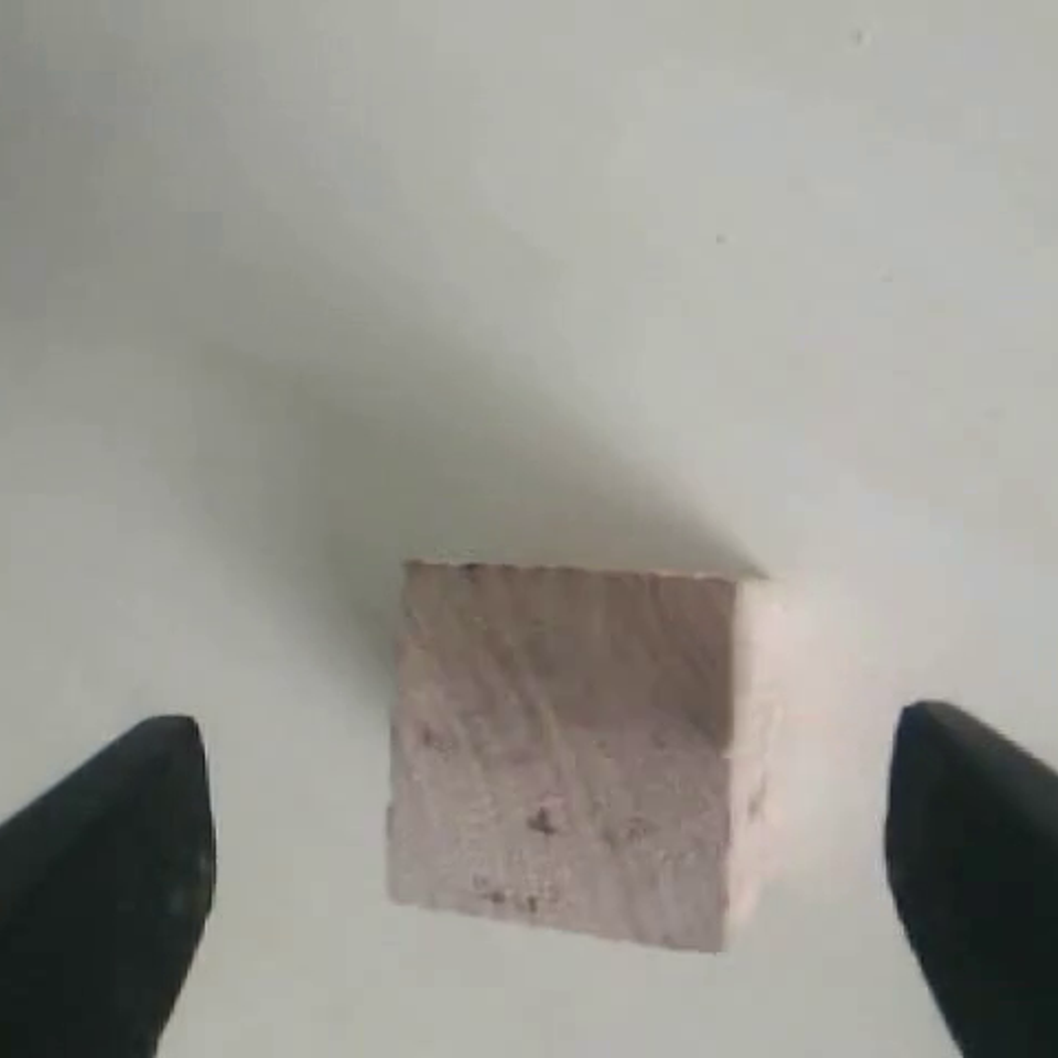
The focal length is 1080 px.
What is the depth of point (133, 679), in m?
0.244
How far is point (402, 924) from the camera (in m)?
0.217
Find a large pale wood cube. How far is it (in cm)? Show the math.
Location: (587, 715)
Opposite edges: (575, 930), (592, 571)
Apparent size = sqrt((592 - 575)**2 + (930 - 571)**2) = 359 px
Actual size ~ 4.9 cm
Distance from the camera = focal length * actual size / apparent size = 1080 * 4.9 / 359 = 14.7 cm
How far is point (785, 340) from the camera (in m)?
0.201
